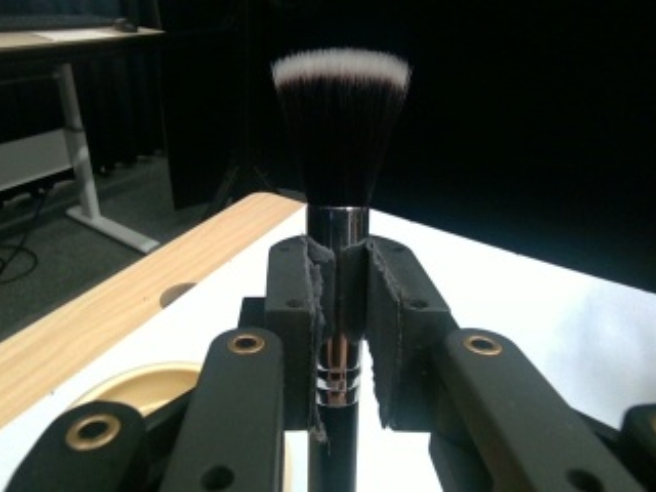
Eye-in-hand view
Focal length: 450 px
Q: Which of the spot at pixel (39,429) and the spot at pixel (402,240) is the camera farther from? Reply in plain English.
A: Out of the spot at pixel (39,429) and the spot at pixel (402,240), the one further from the camera is the spot at pixel (402,240).
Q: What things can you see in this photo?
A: Makeup brush, gripper, tabletop, yellowish round dish, desk, cable
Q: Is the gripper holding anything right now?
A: Yes, it is holding a makeup brush upright between its jaws.
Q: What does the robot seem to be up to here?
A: Picking up or moving a brush
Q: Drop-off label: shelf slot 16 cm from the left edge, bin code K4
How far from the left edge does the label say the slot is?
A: 16 cm
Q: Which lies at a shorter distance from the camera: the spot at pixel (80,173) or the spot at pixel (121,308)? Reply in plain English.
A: The nearer to the camera, of the spot at pixel (80,173) and the spot at pixel (121,308), is the spot at pixel (121,308).
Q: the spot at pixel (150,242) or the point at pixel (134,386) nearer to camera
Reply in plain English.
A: The spot at pixel (150,242) and the point at pixel (134,386) differ in depth, and the closer of them is the point at pixel (134,386).
